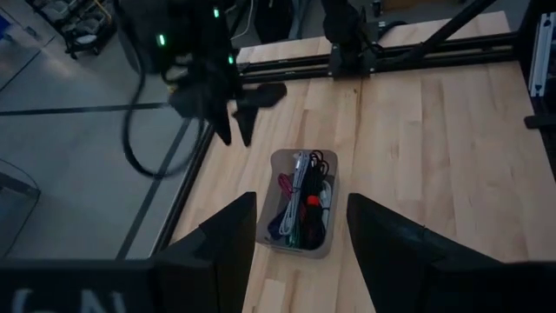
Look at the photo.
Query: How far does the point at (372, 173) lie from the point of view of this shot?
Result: Around 58.1cm.
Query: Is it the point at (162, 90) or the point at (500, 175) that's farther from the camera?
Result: The point at (162, 90).
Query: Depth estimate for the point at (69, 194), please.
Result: Around 225.0cm.
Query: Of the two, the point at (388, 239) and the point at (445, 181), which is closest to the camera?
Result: The point at (388, 239).
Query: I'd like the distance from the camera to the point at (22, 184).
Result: Around 237.0cm.
